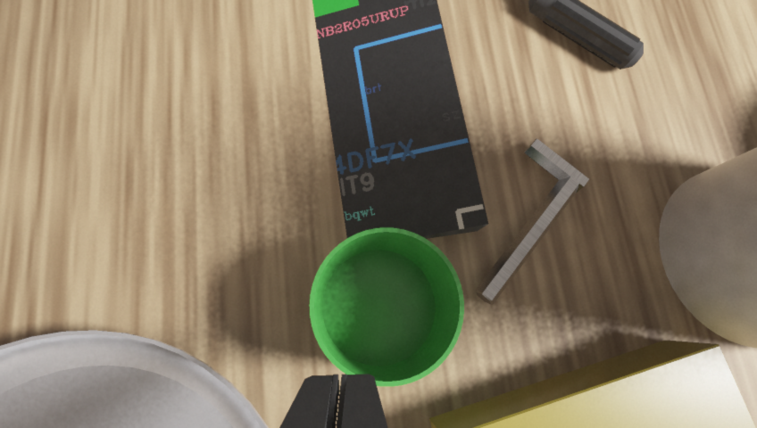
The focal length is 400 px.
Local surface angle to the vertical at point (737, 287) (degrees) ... 2
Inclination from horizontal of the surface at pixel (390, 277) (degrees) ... 0
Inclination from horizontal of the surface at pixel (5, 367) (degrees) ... 38
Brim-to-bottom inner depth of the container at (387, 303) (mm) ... 31
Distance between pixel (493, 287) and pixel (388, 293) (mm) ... 37
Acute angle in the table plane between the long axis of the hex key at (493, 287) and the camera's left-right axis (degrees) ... 50
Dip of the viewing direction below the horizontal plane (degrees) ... 75
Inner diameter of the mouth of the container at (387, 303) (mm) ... 39
